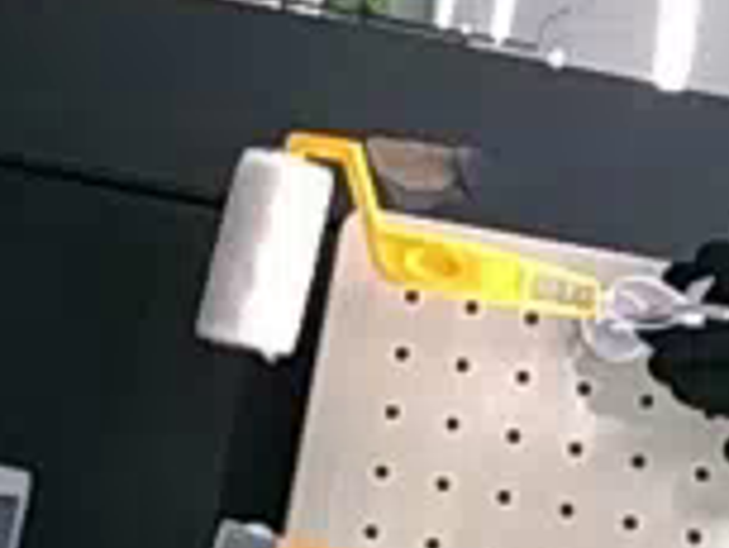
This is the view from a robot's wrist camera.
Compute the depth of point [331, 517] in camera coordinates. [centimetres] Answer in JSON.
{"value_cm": 54.1}

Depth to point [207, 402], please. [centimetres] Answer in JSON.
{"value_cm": 55.5}

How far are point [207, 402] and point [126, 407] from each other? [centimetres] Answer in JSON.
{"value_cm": 4.4}

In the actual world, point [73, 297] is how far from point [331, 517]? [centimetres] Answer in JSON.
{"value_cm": 18.0}

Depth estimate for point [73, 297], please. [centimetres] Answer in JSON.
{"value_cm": 55.3}

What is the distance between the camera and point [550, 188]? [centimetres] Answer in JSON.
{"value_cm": 62.1}

